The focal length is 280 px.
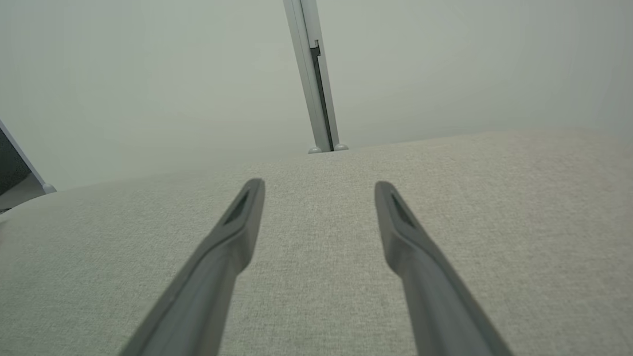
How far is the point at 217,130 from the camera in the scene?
0.760 metres

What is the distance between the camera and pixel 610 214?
0.222 metres

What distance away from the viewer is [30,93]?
786 mm

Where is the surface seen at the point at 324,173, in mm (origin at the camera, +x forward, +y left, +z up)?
(373, -11, 7)

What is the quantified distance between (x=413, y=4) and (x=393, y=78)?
5.83 inches

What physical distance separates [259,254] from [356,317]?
107mm

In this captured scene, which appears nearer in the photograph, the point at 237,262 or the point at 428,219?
the point at 237,262

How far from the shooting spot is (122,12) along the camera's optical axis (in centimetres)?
63.8

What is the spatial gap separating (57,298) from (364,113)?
2.025 ft

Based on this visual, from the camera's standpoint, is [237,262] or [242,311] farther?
[242,311]

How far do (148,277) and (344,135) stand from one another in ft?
1.799

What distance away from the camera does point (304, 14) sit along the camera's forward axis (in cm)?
59.4

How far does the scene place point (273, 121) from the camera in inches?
28.43

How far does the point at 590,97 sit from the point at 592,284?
24.67 inches

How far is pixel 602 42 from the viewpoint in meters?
0.518

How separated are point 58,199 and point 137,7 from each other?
1.476 ft

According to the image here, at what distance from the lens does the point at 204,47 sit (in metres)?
0.652

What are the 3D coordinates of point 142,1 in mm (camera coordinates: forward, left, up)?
(620, 393, 399)

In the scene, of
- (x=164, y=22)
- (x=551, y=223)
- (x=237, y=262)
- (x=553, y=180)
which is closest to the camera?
(x=237, y=262)

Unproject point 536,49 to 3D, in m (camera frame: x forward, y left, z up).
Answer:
(0.548, -0.453, 0.266)

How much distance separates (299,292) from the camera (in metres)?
0.216

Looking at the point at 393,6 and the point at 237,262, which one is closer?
the point at 237,262

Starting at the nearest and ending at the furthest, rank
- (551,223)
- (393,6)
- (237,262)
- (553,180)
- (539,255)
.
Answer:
1. (237,262)
2. (539,255)
3. (551,223)
4. (553,180)
5. (393,6)
